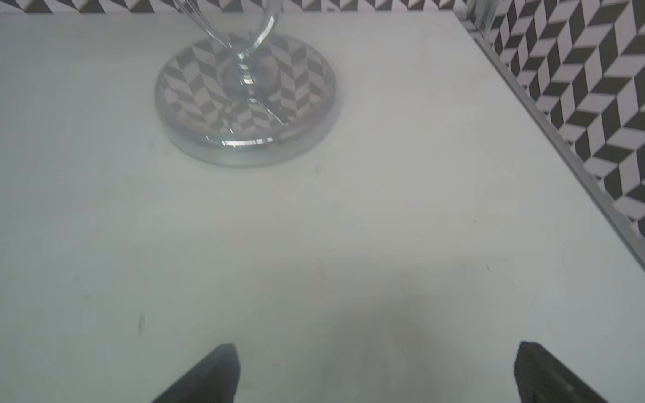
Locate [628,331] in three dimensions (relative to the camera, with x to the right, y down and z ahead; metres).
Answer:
(0.195, 0.077, 0.168)

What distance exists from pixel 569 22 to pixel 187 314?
44.5 centimetres

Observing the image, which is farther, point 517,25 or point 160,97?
point 517,25

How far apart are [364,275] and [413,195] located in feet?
0.242

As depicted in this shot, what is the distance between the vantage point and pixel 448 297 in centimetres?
17.2

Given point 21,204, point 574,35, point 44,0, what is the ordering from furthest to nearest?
point 44,0 > point 574,35 > point 21,204

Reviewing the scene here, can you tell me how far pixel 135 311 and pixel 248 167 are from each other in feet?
0.348

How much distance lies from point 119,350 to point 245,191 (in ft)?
0.339

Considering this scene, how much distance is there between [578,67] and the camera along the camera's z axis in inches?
11.06

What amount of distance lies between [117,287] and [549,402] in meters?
0.200

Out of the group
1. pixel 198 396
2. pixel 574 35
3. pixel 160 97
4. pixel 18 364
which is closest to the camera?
pixel 198 396

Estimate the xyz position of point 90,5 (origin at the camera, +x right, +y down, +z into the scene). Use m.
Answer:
(-0.263, -0.210, 0.336)

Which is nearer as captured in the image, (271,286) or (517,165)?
(271,286)

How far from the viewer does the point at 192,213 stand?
196mm

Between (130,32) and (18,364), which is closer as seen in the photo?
(18,364)

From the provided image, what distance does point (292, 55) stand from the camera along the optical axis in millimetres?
279

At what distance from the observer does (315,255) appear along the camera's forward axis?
0.604 ft

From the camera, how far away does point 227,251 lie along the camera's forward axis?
183 millimetres

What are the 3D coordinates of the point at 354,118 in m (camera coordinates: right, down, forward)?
(0.031, -0.071, 0.255)

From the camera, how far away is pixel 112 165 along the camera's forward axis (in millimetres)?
214

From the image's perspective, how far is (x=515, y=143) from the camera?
261 mm

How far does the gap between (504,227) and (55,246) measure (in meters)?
0.293

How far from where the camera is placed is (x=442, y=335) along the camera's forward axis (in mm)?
161
